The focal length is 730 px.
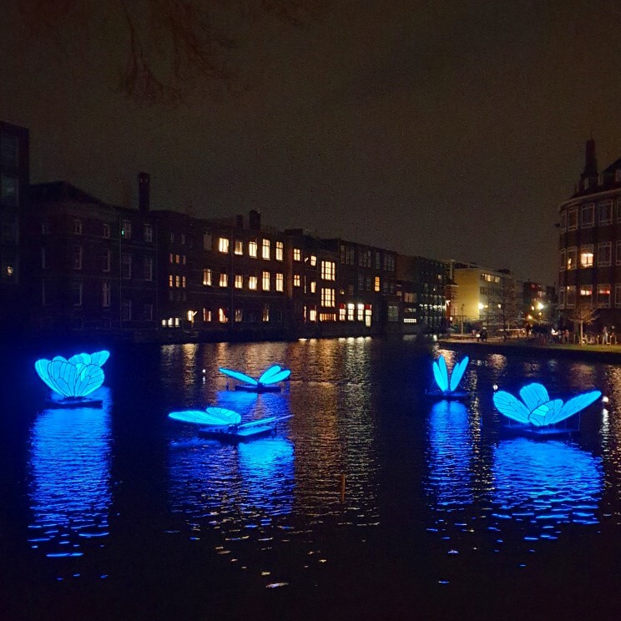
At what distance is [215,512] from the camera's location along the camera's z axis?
10719 millimetres

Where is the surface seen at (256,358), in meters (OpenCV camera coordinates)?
(-3.46, 3.08, 46.56)

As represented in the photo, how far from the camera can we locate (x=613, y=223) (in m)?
65.3

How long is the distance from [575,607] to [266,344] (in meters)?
63.3

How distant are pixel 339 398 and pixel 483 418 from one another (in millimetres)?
6107

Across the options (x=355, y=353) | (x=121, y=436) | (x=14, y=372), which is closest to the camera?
(x=121, y=436)

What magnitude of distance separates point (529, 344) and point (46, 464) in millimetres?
52465

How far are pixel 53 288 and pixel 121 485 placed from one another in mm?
55028

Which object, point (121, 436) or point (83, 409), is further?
point (83, 409)

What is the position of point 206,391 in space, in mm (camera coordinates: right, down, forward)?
(-3892, 3017, 27172)

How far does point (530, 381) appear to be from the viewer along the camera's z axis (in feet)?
104

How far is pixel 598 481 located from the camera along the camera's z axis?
12.9 meters

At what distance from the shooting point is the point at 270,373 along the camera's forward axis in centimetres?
2769

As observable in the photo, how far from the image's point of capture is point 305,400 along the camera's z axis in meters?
24.8

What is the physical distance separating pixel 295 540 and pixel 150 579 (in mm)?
2086

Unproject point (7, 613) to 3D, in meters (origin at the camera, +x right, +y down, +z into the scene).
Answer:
(-2.97, 2.98, 7.12)

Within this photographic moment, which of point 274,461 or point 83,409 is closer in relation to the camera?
point 274,461

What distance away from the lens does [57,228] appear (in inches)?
2520

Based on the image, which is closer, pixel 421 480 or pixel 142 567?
pixel 142 567

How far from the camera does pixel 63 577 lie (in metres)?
8.12

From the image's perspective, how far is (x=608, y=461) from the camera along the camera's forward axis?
1472 cm

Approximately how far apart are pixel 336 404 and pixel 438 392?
4.21 metres

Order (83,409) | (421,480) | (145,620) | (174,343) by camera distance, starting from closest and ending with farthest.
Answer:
(145,620) < (421,480) < (83,409) < (174,343)
